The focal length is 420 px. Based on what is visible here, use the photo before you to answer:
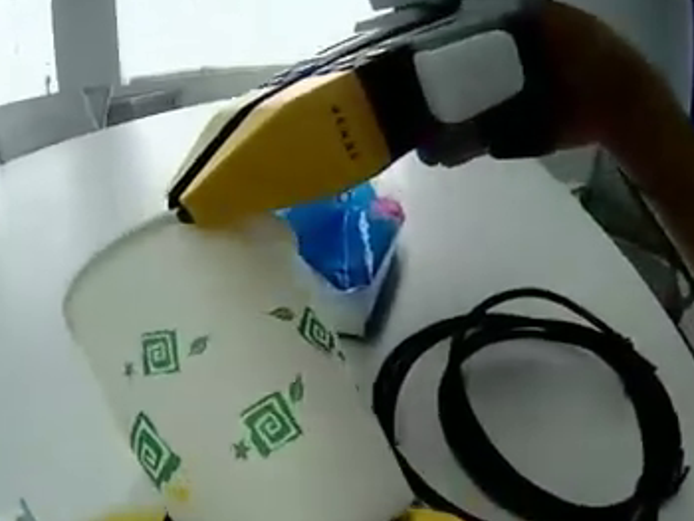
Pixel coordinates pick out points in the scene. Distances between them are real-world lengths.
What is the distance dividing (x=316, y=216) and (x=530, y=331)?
0.433ft

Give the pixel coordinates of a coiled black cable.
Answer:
[534,426]

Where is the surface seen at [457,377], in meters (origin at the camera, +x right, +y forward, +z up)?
(0.044, 0.158, -0.045)

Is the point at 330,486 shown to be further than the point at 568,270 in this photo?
No

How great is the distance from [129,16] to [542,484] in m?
3.102

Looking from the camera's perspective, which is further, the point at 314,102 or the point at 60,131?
the point at 60,131

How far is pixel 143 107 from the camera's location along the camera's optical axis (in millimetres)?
2123

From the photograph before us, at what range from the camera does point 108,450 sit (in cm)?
13.0

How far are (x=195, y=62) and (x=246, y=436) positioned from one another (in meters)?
2.714

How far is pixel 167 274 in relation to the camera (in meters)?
0.087

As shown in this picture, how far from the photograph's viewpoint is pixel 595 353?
18.8cm

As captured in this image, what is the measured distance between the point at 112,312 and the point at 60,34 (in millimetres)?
3447

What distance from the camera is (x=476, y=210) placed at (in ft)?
1.314

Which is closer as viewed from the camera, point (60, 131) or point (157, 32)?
point (60, 131)

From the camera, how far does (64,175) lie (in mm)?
534

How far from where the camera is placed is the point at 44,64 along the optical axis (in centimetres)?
240.2

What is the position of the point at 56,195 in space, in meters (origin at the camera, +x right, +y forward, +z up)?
(-0.363, 0.439, 0.096)

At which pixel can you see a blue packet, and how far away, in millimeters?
[346,238], 237 millimeters

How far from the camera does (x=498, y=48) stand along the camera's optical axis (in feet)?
0.323
